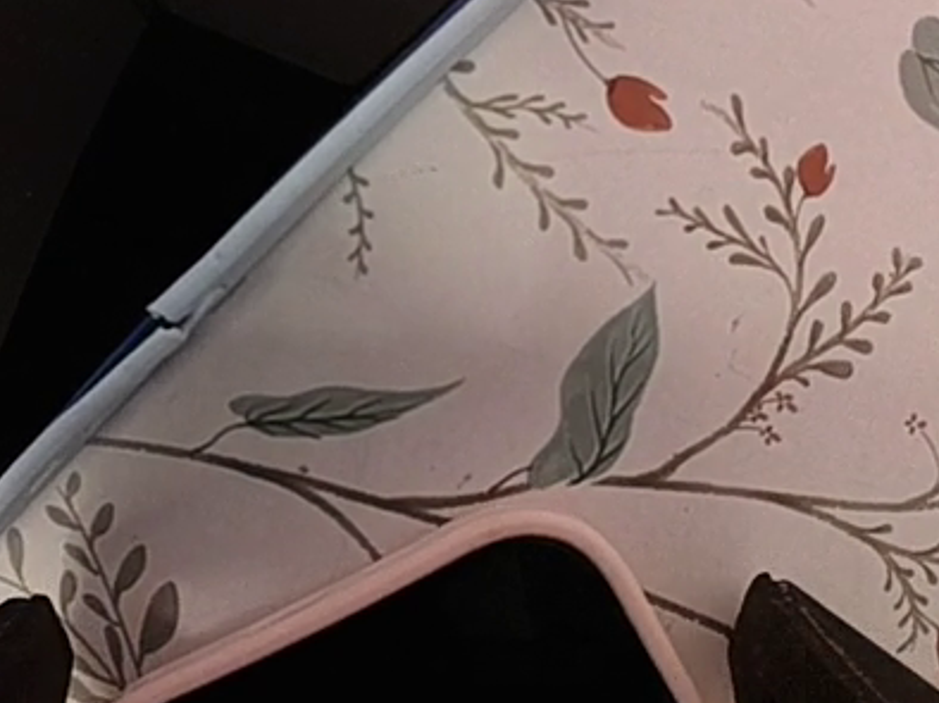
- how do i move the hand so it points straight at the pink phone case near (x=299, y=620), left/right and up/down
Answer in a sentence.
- The lateral and vertical move bringing the gripper in line with the pink phone case is 1.2 centimeters to the left and 0.3 centimeters up.
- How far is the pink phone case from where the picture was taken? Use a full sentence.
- The distance between the camera and the pink phone case comes out to 9.5 centimeters.
